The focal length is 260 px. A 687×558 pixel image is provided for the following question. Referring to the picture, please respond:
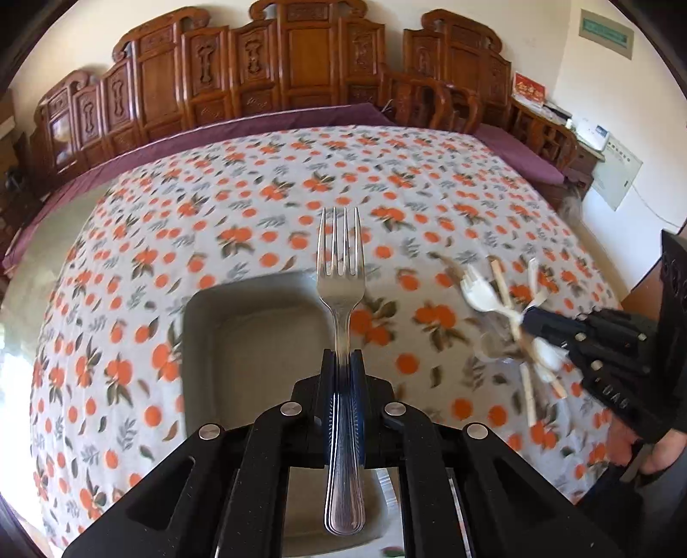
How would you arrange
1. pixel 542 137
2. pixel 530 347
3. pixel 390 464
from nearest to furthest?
1. pixel 390 464
2. pixel 530 347
3. pixel 542 137

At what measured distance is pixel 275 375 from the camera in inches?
8.43

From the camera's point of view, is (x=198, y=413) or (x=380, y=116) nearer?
(x=198, y=413)

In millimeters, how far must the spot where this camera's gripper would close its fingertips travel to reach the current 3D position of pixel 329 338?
106

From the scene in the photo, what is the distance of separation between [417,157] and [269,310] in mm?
430

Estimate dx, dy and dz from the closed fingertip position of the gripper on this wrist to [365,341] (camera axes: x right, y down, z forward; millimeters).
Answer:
(21, 10, 110)

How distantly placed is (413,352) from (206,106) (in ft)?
4.177

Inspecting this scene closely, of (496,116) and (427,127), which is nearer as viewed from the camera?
(427,127)

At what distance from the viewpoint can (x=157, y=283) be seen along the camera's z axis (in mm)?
265

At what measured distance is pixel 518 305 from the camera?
272 millimetres

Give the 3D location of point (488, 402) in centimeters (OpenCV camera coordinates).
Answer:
(13.8, 10.4, 20.6)

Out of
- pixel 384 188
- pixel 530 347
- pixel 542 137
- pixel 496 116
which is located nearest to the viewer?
pixel 530 347

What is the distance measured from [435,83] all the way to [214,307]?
838 millimetres

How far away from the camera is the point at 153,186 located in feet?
1.294

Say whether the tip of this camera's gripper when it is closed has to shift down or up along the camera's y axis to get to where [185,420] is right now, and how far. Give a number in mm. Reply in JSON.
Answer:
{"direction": "down", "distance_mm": 51}

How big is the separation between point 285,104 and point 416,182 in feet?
3.037

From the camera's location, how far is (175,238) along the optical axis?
0.310m

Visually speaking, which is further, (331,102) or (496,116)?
(496,116)

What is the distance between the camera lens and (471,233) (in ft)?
1.117

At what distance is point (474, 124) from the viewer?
0.648 metres

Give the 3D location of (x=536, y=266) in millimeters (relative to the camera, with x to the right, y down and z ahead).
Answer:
(271, -35, 298)

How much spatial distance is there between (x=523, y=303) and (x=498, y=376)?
113mm

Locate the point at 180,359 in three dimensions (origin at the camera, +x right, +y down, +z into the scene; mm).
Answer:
(-119, 49, 162)

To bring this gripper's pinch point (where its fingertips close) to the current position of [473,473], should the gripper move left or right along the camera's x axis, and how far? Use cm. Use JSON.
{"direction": "right", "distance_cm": 3.5}

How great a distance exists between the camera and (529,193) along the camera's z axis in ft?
1.472

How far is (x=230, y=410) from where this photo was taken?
0.634ft

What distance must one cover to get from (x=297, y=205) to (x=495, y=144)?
3.232 feet
